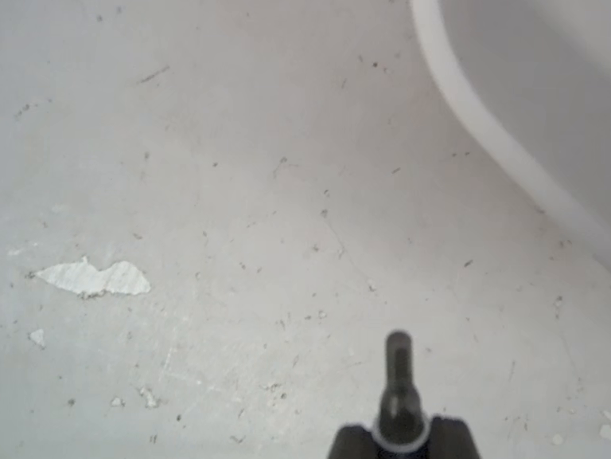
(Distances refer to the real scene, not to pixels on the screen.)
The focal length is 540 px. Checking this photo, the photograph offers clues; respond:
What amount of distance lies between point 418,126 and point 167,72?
83mm

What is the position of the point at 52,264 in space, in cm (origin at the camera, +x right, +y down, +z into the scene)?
(-8.0, 0.9, 19.4)

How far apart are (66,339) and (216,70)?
0.10 meters

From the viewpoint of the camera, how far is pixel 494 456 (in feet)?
0.63

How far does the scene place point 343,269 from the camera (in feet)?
0.61

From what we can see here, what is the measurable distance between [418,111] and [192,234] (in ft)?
0.28

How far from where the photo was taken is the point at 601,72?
0.16m

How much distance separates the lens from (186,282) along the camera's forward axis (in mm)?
191

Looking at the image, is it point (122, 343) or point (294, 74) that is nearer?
point (294, 74)

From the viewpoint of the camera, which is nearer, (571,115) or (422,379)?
(571,115)

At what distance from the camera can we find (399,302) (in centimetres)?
18.5

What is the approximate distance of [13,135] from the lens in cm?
18.8

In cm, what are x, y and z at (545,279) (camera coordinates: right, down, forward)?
(8.4, 1.6, 17.9)

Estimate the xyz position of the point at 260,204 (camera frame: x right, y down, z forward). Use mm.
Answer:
(-14, -9, 184)

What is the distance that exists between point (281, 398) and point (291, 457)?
0.065ft

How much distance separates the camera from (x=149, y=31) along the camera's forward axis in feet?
0.58

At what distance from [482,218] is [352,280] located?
0.05 metres

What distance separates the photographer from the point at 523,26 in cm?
16.1

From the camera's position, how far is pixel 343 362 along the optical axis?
19.1 centimetres

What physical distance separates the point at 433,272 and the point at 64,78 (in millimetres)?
134
